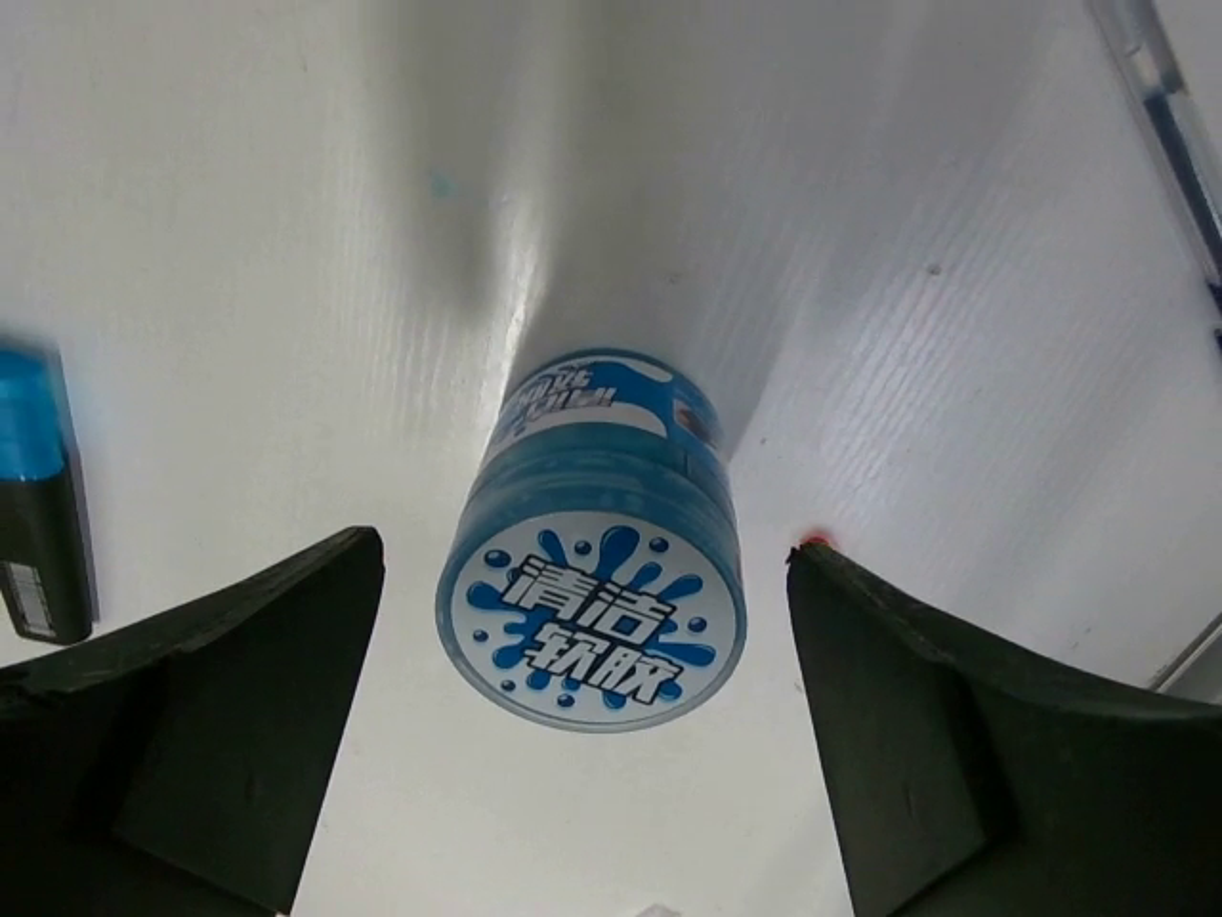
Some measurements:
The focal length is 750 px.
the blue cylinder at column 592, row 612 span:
9.0 centimetres.
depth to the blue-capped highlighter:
23.0 centimetres.
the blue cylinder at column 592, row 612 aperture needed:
5.9 centimetres.
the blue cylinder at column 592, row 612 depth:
15.2 centimetres.
